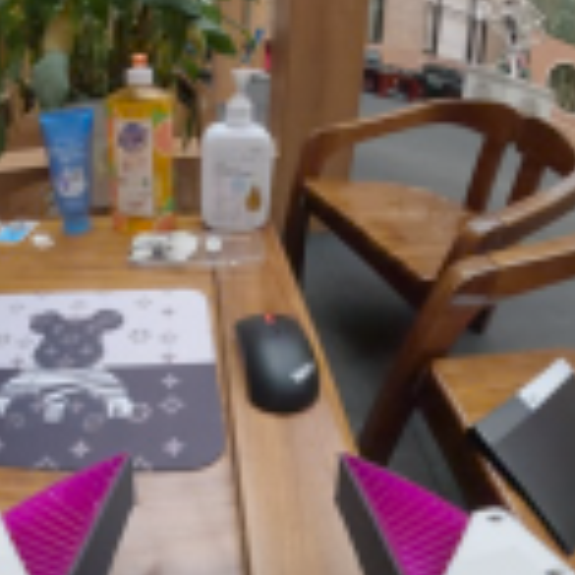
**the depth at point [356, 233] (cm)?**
102.5 centimetres

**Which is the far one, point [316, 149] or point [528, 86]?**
point [528, 86]

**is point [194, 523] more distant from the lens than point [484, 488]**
no

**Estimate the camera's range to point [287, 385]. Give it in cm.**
30.1 centimetres

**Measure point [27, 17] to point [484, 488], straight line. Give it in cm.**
115.6 centimetres

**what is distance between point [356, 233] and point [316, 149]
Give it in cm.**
30.2 centimetres

